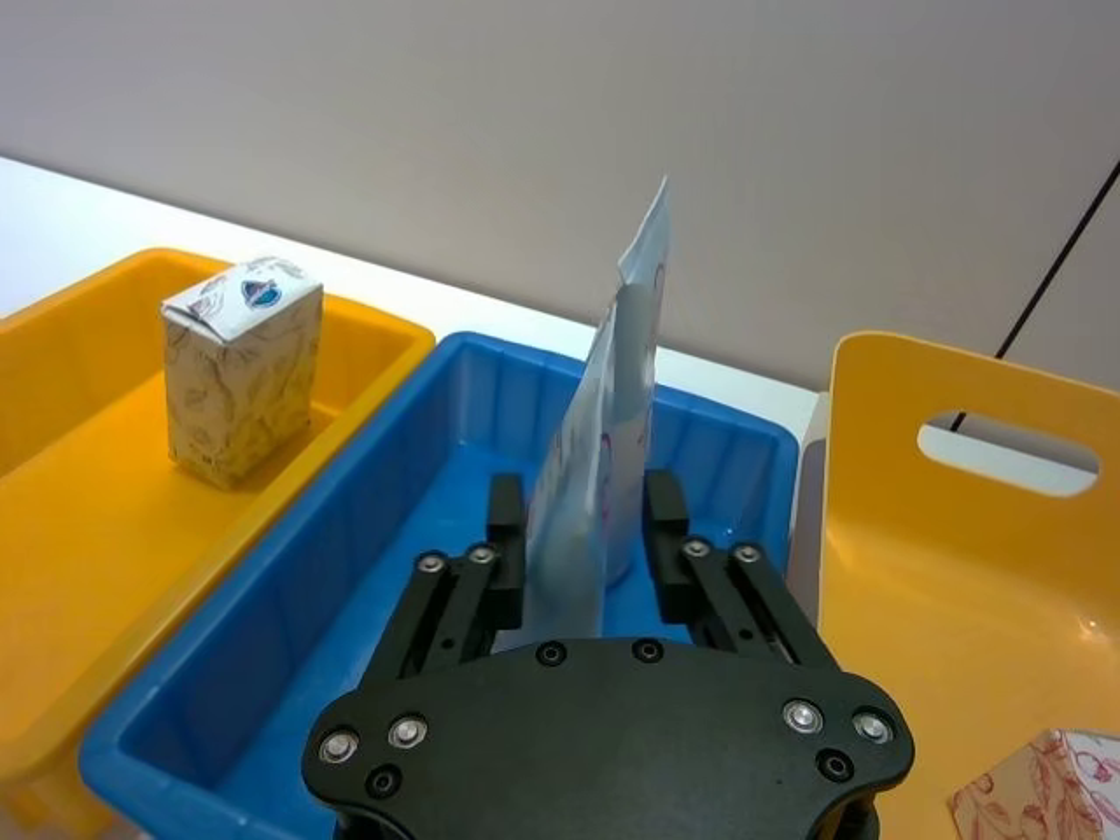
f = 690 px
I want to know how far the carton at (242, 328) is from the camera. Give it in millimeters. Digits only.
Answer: 252
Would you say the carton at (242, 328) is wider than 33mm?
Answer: yep
